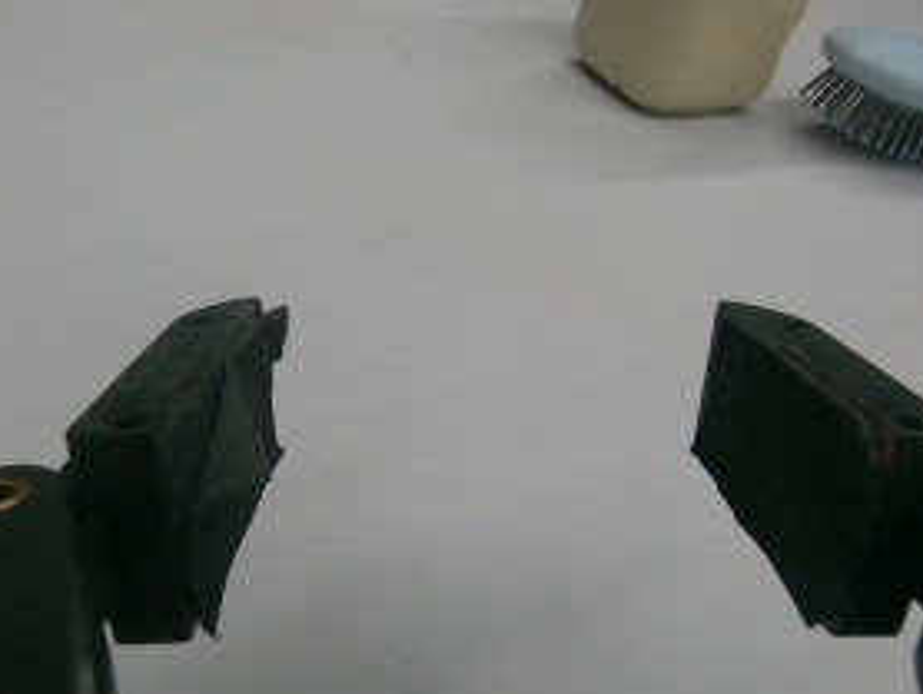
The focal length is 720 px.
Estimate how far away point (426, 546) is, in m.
0.154
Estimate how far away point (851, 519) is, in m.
0.078
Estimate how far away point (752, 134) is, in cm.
34.4
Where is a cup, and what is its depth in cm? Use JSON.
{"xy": [688, 51], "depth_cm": 31.2}
